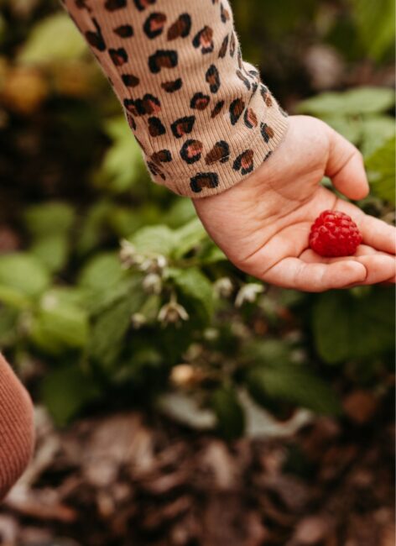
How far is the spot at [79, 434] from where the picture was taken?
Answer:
about 46.0 cm
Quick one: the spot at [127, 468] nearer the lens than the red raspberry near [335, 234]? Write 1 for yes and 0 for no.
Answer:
0
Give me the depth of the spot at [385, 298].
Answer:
about 33.1 cm
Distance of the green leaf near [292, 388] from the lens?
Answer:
about 36.3 cm
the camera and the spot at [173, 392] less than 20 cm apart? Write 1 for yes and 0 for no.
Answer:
0
